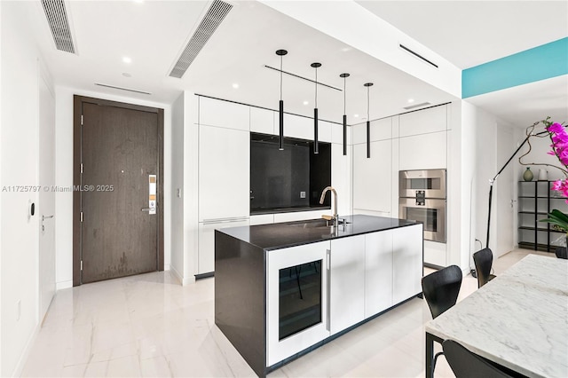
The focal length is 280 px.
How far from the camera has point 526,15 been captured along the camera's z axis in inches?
102

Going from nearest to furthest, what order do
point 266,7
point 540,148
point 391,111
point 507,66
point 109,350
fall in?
1. point 266,7
2. point 109,350
3. point 507,66
4. point 391,111
5. point 540,148

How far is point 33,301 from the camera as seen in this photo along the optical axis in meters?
2.39

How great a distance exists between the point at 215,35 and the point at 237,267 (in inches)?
74.9

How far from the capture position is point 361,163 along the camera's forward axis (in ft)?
18.0

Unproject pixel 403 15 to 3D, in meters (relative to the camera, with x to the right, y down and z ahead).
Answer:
(1.09, -1.59, 2.58)

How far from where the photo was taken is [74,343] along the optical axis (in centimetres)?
237

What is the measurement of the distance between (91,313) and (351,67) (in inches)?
146

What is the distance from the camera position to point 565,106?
4059mm

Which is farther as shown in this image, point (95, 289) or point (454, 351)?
point (95, 289)

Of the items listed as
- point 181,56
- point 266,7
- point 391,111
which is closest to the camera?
point 266,7

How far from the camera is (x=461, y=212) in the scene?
401cm

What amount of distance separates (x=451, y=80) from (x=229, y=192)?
3371mm

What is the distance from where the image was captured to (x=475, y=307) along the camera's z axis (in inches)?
48.8

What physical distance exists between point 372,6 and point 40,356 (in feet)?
13.0

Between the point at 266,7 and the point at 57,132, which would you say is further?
the point at 57,132

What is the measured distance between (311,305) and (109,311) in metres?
2.25

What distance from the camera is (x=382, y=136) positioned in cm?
509

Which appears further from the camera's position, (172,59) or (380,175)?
(380,175)

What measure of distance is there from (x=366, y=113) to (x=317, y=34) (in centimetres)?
272

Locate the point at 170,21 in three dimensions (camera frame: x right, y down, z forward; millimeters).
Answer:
(-883, -1305, 2193)

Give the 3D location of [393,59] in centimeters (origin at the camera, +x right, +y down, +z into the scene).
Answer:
(110, -129, 281)

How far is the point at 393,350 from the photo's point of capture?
7.45ft
